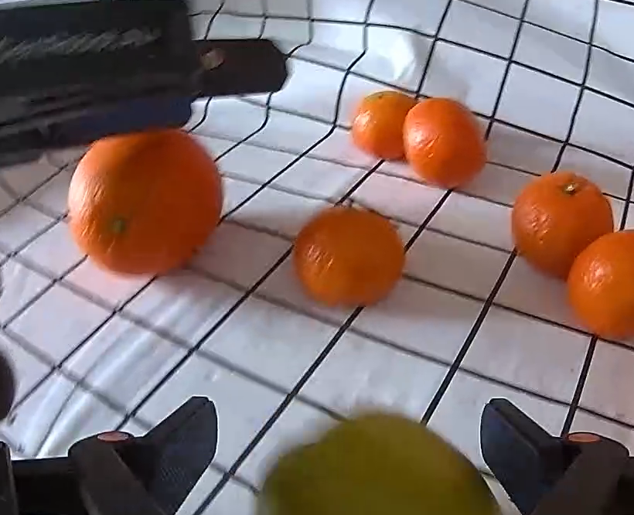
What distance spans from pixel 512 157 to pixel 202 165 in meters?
0.187

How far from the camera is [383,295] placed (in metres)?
0.235

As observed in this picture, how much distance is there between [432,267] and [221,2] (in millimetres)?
297

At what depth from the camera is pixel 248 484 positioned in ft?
0.586

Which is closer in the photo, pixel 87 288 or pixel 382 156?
pixel 87 288

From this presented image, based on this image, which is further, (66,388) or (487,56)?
(487,56)

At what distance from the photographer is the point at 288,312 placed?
9.56 inches

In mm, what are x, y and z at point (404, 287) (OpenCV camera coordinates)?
(38, 13, 249)

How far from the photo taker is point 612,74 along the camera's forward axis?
0.313 m

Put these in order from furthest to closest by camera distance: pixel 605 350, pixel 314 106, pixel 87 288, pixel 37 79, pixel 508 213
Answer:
pixel 314 106, pixel 508 213, pixel 87 288, pixel 605 350, pixel 37 79

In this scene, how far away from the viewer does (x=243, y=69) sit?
0.170m

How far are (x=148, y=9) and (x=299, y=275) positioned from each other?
0.141 m

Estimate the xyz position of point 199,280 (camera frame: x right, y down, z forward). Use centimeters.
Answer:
(-5.5, 1.0, 26.3)

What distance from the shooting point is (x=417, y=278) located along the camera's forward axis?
0.832 ft

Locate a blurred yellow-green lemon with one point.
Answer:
(379,492)

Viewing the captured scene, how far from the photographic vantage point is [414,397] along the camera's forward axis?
0.662 ft

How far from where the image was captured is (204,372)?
21.9cm

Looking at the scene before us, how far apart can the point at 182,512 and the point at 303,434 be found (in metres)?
0.050
